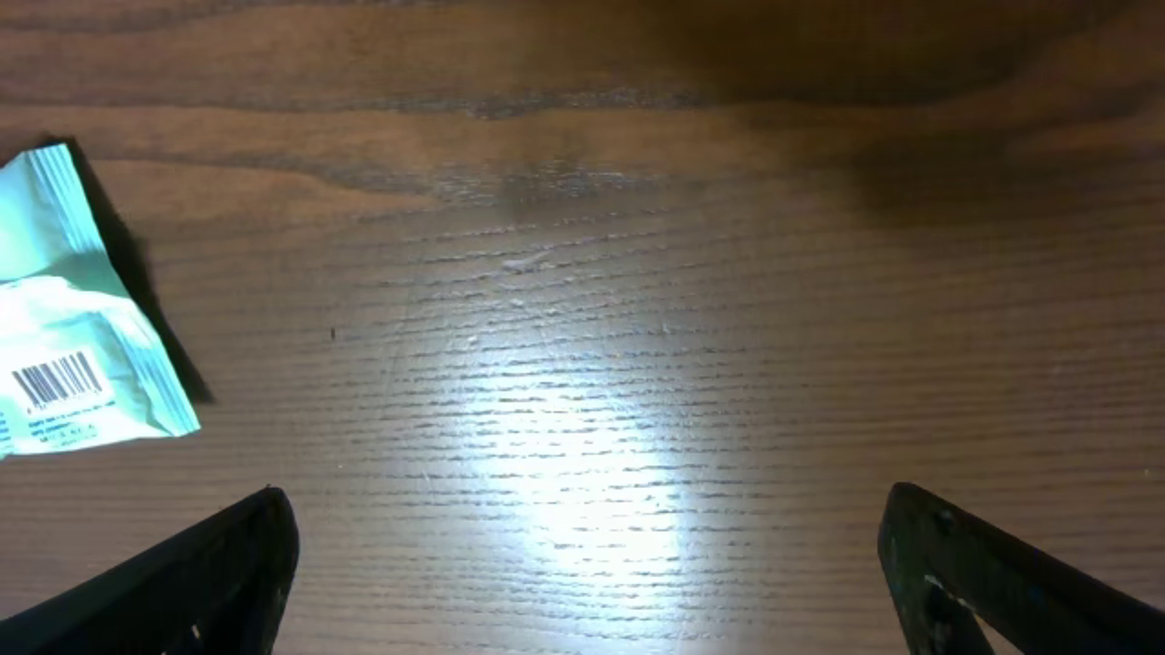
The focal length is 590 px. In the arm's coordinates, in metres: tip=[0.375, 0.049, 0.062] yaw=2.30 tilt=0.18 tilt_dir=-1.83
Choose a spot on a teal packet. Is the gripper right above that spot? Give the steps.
Teal packet: at (91, 388)
Spot straight below the gripper: (604, 376)
Offset right in the image ≈ -0.146 m
Offset up in the image ≈ -0.005 m
Image right, in the arm's axes = (cos(yaw), sin(yaw)) = (cos(2.30), sin(2.30)) = (-0.666, 0.746)
Image up, in the arm's axes = (-sin(yaw), cos(yaw)) = (-0.746, -0.666)
Move = offset right × image right + offset up × image up = -0.146 × (-0.666, 0.746) + (-0.005) × (-0.746, -0.666) = (0.101, -0.106) m
New position = tip + move = (0.375, 0.049) + (0.101, -0.106) = (0.476, -0.057) m
Length of the move = √(0.101² + (-0.106)²) = 0.146 m
Lined up (within 0.02 m)? 0.146 ≥ 0.02, so no
